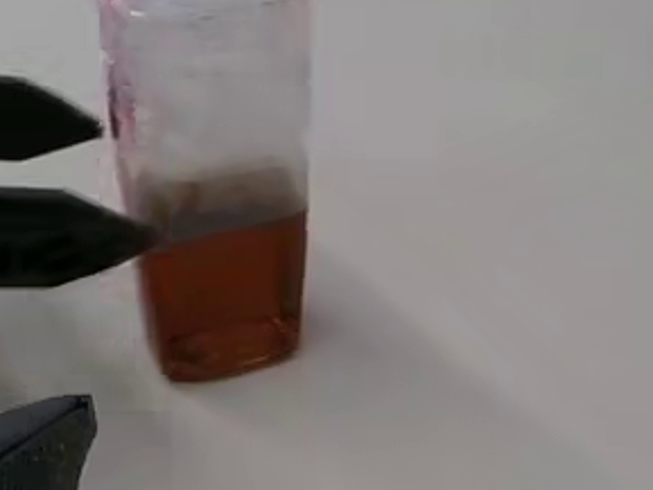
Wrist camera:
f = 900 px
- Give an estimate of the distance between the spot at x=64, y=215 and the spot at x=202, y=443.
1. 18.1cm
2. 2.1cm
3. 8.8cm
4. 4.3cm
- 3
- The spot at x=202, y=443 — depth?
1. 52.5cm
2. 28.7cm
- 2
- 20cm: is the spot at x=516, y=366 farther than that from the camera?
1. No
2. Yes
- 2
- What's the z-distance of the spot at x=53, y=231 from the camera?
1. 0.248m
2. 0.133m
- 1
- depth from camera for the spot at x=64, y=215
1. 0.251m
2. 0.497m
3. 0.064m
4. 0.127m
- 1
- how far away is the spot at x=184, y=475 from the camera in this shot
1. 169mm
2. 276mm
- 2
